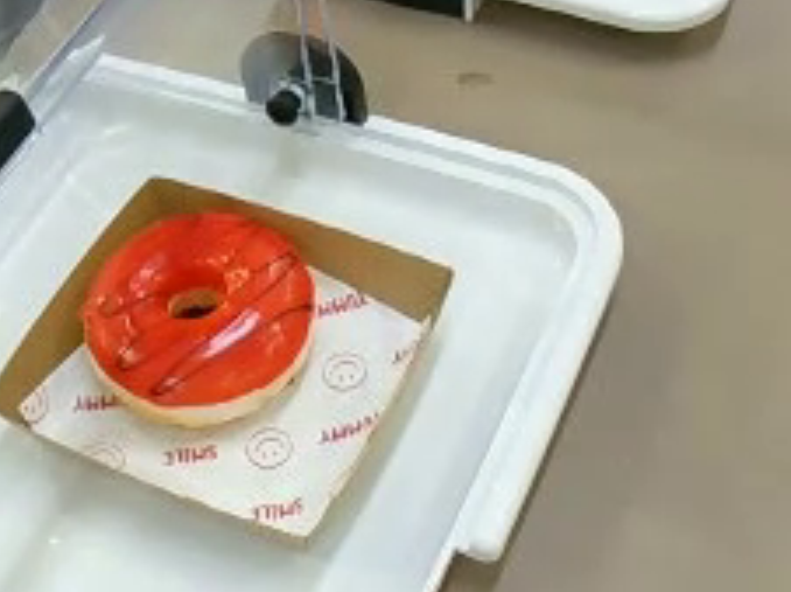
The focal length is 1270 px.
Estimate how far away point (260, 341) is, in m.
0.482
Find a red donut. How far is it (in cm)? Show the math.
Location: (201, 310)
Edges: (85, 320), (309, 320)
Size in pixels = 309 − 85 = 224 px
Real size ≈ 8.7 cm
Depth = focal length × real size ÷ size in pixels = 1270 × 8.7 ÷ 224 = 49.3 cm
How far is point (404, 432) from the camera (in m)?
0.480
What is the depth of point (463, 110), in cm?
58.5
